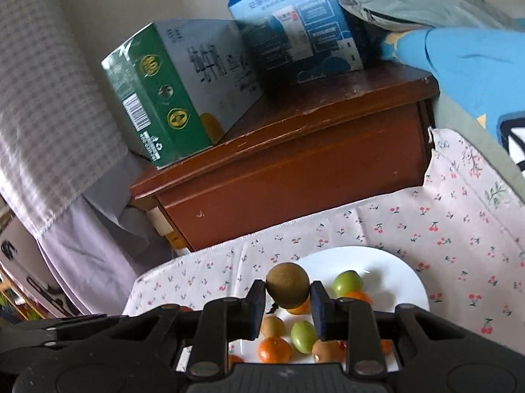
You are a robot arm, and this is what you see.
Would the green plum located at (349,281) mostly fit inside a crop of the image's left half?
no
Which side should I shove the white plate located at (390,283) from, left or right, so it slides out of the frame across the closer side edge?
left
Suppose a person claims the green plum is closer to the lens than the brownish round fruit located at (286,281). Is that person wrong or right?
wrong
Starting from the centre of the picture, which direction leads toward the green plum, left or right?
right
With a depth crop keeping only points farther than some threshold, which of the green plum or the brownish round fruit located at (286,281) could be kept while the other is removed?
the green plum
